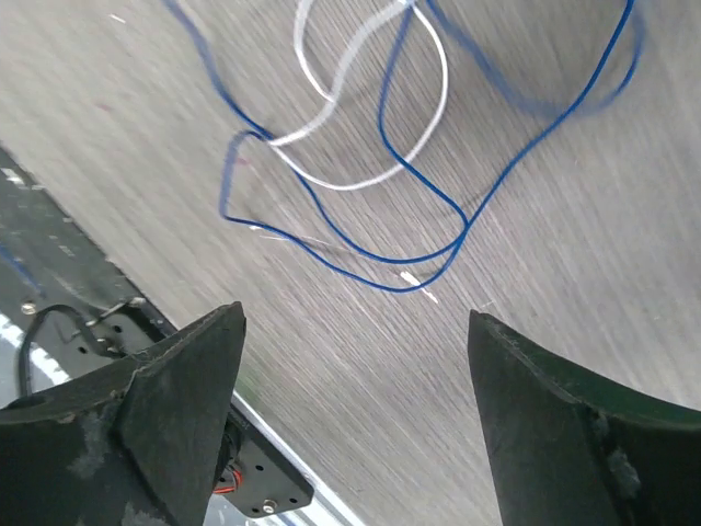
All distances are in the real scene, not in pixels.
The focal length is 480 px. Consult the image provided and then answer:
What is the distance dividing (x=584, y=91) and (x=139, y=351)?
281 mm

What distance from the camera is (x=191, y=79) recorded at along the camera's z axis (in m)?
0.218

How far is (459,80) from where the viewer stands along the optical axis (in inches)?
7.63

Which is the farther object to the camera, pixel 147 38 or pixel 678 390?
pixel 678 390

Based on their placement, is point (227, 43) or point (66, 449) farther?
point (227, 43)

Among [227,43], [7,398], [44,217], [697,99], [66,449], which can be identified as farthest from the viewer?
[7,398]

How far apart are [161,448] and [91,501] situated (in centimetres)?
2.3

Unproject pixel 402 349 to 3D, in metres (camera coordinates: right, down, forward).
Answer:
(0.030, 0.050, 0.273)

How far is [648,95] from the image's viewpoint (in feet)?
0.595

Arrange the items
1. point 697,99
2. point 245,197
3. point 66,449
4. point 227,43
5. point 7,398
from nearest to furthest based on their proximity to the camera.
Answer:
point 66,449 < point 697,99 < point 227,43 < point 245,197 < point 7,398

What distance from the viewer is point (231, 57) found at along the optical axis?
209 millimetres

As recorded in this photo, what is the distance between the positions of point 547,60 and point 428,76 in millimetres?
46

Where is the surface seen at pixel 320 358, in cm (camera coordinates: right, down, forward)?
(-1.8, 5.8, 29.0)

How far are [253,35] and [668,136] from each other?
17.7cm

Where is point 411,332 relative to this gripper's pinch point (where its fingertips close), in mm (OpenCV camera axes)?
(33, 22, 116)

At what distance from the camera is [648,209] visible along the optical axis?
203 mm

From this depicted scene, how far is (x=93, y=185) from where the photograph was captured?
0.851 feet

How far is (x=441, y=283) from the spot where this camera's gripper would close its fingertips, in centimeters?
10.6

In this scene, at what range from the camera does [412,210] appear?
0.747 ft

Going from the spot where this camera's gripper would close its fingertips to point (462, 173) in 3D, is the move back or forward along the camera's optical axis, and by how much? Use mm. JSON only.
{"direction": "forward", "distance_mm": 63}

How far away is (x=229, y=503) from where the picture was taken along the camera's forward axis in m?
0.392

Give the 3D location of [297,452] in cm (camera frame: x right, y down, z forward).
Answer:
(-3.8, 13.6, 34.2)

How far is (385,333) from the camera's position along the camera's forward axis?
0.269m

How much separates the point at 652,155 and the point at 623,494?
0.575 feet

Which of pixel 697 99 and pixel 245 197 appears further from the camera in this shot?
pixel 245 197

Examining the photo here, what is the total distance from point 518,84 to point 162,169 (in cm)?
17.5

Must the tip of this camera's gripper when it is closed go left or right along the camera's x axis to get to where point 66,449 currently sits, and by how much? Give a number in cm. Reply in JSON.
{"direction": "left", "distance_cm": 3.8}
